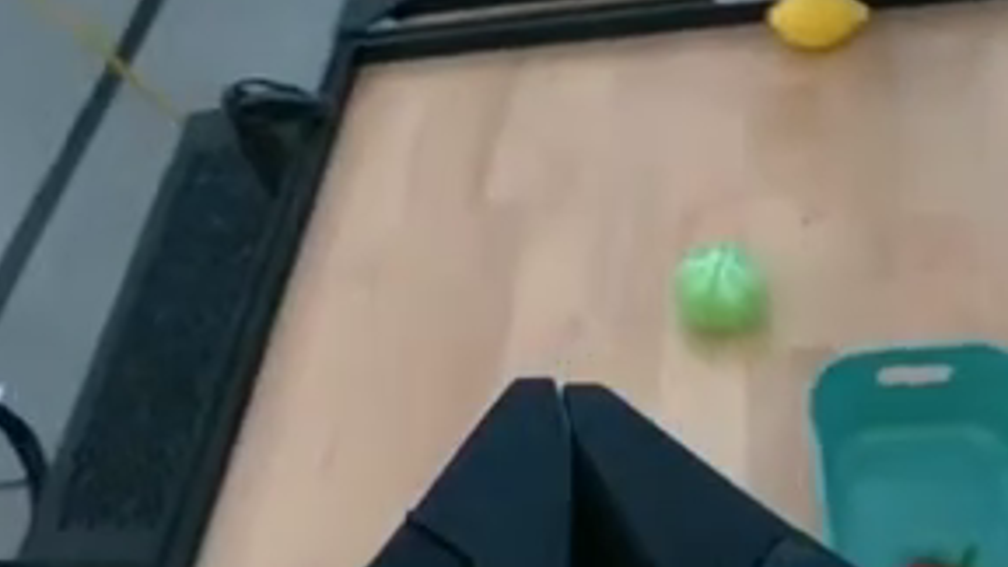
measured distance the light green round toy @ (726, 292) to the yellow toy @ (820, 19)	24.0 cm.
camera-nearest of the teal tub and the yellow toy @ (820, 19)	The teal tub.
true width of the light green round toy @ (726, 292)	4.6 cm.
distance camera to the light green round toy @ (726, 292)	60.4 cm.
